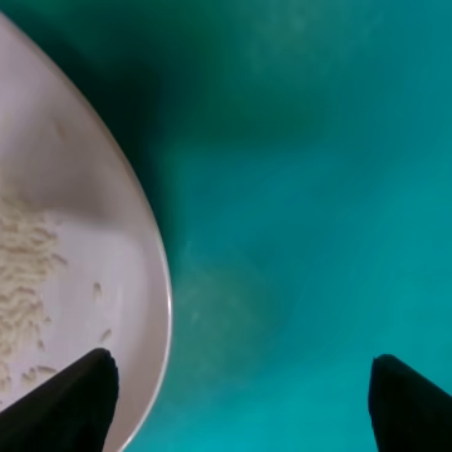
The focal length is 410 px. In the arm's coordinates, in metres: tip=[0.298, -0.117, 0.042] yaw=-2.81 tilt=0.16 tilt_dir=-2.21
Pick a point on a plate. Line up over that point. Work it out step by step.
Plate: at (30, 126)
Where the gripper would land: (224, 280)
Error right in the image ≈ -0.051 m
Error up in the image ≈ 0.052 m
Image right, in the arm's axes = (cos(yaw), sin(yaw)) = (cos(-2.81), sin(-2.81)) = (-0.946, -0.326)
Image up, in the arm's axes = (-sin(yaw), cos(yaw)) = (0.326, -0.946)
Move = error right * image right + error up * image up = -0.051 * (-0.946, -0.326) + 0.052 * (0.326, -0.946) = (0.065, -0.033) m
Goal = tip + move = (0.298, -0.117) + (0.065, -0.033) = (0.363, -0.150) m
Length of the move = sqrt(0.065^2 + (-0.033)^2) = 0.073 m
Lined up before moving (within 0.02 m)? 0.073 >= 0.02, so no
